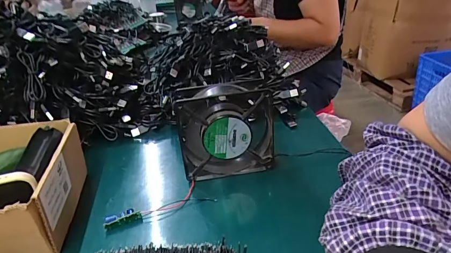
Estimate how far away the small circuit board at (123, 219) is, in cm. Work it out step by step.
Endpoints: (103, 225), (140, 212)
Actual size ≈ 4.7 cm
Size in pixels = √((140 - 103)² + (225 - 212)²) = 39 px
Focal length ≈ 330 px
Distance = focal length · actual size / size in pixels = 330 · 4.7 / 39 = 39.8 cm
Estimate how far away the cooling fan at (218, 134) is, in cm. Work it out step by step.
Endpoints: (178, 131), (273, 131)
Actual size ≈ 12.6 cm
Size in pixels = 273 - 178 = 95 px
Distance = focal length · actual size / size in pixels = 330 · 12.6 / 95 = 43.8 cm
